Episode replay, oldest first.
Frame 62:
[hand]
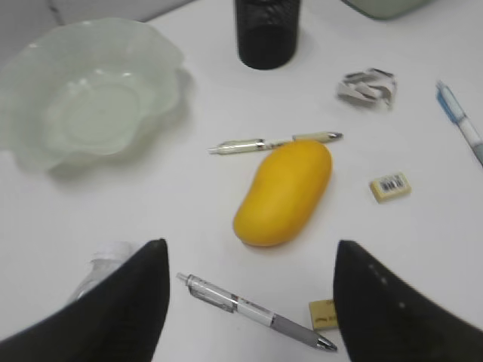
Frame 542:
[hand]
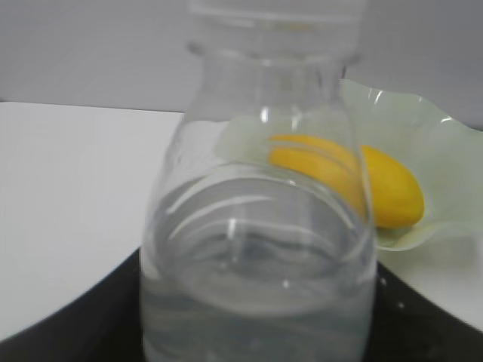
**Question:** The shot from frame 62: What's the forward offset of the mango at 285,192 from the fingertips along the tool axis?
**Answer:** The mango at 285,192 lies ahead of the gripper tips, along the gripper axis, by 19.4 cm.

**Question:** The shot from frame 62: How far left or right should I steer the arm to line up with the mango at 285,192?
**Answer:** The side-to-side move that centers the gripper on the mango at 285,192 is 3.4 cm to the right.

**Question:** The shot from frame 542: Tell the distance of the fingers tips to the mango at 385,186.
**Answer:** The mango at 385,186 is located 17.6 cm from the end effector's fingertips.

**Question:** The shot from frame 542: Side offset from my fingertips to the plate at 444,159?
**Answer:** The arm's lateral step to align the jaws with the plate at 444,159 is 16.9 cm to the right.

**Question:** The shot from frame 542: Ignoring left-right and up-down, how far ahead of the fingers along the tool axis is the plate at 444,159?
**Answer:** The plate at 444,159 lies ahead of the gripper tips, along the gripper axis, by 20.2 cm.

